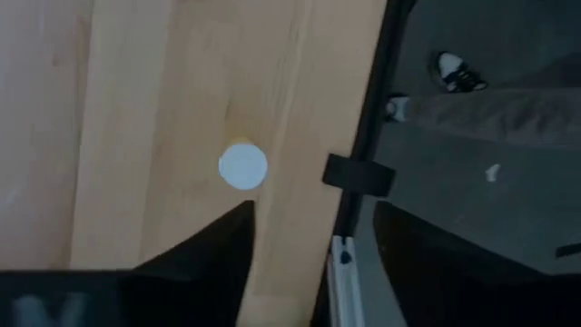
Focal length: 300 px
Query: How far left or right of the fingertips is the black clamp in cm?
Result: Best guess: 4.3 cm right.
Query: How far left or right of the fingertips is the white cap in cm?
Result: Best guess: 3.8 cm left.
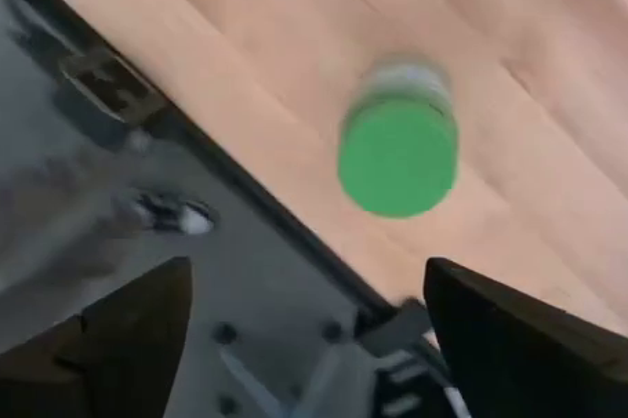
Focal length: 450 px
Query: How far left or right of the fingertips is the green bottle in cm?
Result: Best guess: 3.6 cm right.
